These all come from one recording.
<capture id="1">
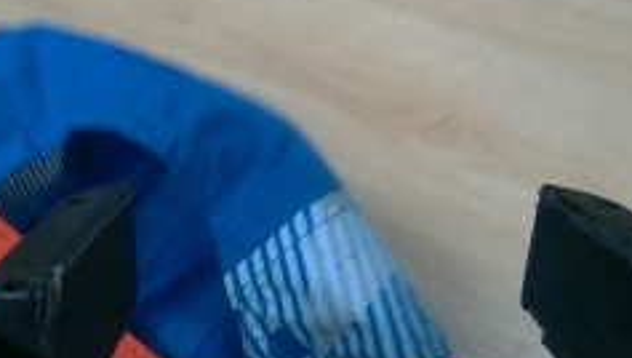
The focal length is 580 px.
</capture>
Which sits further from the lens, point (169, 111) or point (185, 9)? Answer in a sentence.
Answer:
Looking at point (185, 9) and point (169, 111), the one further back is point (185, 9).
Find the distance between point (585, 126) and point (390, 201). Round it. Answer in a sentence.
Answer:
In the real scene, point (585, 126) and point (390, 201) are separated by 7 centimeters, point to point.
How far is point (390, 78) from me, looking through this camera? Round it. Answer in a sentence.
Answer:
Point (390, 78) appears at a camera distance of 21 centimeters.
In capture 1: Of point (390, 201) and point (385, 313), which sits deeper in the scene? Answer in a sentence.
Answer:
Seen from the camera, of point (390, 201) and point (385, 313) the further one is point (390, 201).
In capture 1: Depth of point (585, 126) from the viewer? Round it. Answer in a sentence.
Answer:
The distance between the camera and point (585, 126) comes out to 20 centimeters.
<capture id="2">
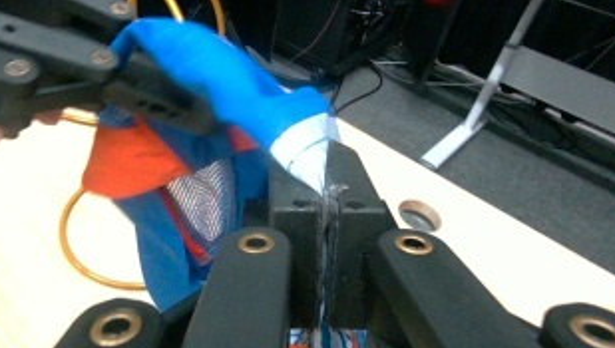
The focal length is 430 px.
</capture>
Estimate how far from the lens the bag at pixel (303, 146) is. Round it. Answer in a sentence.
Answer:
The distance between the camera and the bag at pixel (303, 146) comes out to 10 centimeters.
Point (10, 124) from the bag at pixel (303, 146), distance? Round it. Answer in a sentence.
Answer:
Between point (10, 124) and the bag at pixel (303, 146), the distance is 8 centimeters.
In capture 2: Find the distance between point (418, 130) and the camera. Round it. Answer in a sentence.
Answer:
The z-distance from the camera to point (418, 130) is 177 centimeters.
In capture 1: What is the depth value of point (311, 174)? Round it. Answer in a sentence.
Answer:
Along the camera's viewing axis, point (311, 174) is 13 centimeters out.
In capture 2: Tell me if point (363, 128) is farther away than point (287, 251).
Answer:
Yes.
